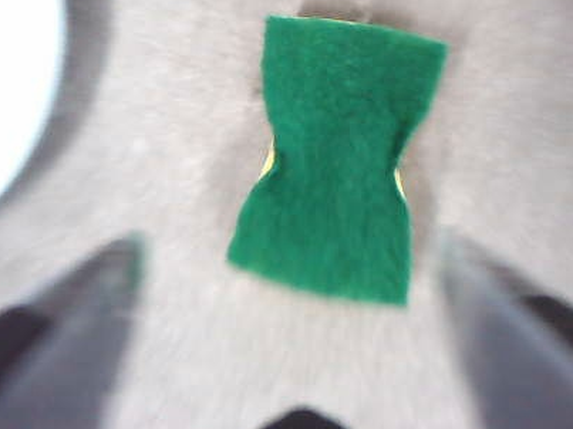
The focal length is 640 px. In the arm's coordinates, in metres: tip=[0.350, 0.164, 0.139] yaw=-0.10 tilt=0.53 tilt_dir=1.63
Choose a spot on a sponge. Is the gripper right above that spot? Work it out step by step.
Sponge: pixel (289, 259)
Spot straight below the gripper: (313, 235)
Error right in the picture ≈ -0.008 m
Error up in the picture ≈ -0.009 m
Picture right, in the arm's axes = (cos(yaw), sin(yaw)) = (cos(-0.10), sin(-0.10)) = (0.995, -0.100)
Picture up, in the arm's axes = (-sin(yaw), cos(yaw)) = (0.100, 0.995)
Move = error right * picture right + error up * picture up = -0.008 * (0.995, -0.100) + (-0.009) * (0.100, 0.995) = (-0.009, -0.008) m
Target = tip + move = (0.350, 0.164) + (-0.009, -0.008) = (0.341, 0.156) m
Distance to move = sqrt((-0.009)^2 + (-0.008)^2) = 0.012 m
Lined up (within 0.02 m)? 0.012 < 0.02, so yes
